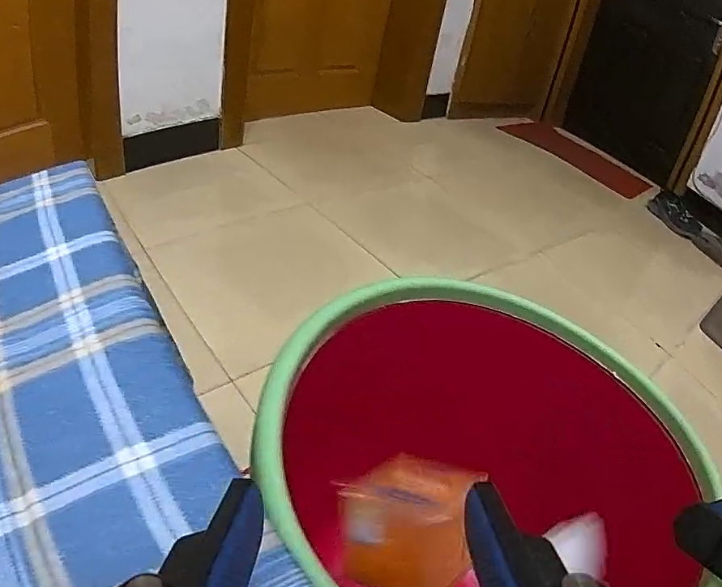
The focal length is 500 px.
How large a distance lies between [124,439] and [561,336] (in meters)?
0.258

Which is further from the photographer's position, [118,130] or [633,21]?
[633,21]

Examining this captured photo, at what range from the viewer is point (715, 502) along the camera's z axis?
0.458 feet

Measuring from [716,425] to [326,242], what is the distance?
3.659 ft

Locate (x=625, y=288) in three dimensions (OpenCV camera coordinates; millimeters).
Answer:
(808, -38, 1383)

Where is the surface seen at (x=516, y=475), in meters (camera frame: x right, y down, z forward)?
(0.118, 0.135, 0.345)

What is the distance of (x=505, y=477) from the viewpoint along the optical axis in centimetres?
35.0

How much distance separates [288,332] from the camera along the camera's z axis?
102.3cm

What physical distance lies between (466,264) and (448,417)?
1018 mm

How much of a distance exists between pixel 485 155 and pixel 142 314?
199.3cm

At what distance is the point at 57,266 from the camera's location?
0.237m

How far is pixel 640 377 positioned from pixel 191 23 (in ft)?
5.083

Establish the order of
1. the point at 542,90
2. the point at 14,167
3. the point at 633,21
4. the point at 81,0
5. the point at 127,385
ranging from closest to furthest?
the point at 127,385, the point at 81,0, the point at 14,167, the point at 633,21, the point at 542,90

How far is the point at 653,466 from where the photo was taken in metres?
0.249

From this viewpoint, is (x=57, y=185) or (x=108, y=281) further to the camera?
(x=57, y=185)

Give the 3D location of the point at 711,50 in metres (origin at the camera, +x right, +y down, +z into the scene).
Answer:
(1.664, -1.259, 1.772)

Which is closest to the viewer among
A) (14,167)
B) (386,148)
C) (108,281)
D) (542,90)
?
(108,281)

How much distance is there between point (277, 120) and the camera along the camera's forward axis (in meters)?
1.960

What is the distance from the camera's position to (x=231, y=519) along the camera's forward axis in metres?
0.089

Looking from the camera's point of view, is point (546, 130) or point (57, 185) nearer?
point (57, 185)

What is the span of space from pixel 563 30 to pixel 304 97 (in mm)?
1498

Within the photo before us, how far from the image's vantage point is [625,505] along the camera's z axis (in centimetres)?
26.2

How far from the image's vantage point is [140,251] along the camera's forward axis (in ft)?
3.856
